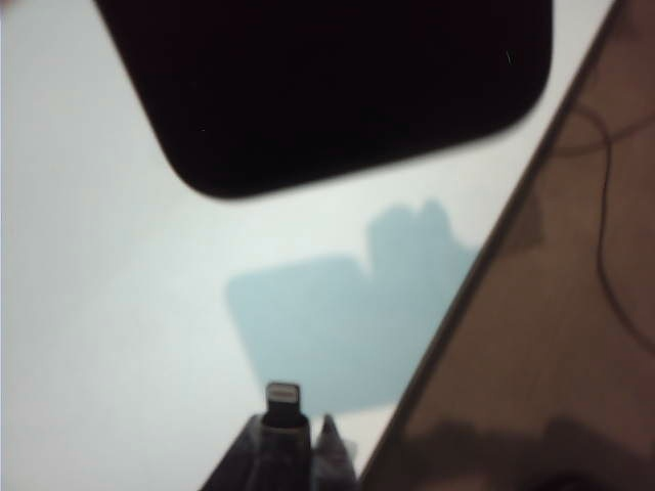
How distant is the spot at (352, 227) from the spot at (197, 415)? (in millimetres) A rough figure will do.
161 millimetres
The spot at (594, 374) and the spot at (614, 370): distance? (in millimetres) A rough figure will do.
55 millimetres
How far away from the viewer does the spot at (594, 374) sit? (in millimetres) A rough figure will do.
1248 millimetres
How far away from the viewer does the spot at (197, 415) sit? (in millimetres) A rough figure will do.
286 millimetres
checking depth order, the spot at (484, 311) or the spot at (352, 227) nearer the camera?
The spot at (352, 227)
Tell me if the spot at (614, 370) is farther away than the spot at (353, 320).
Yes
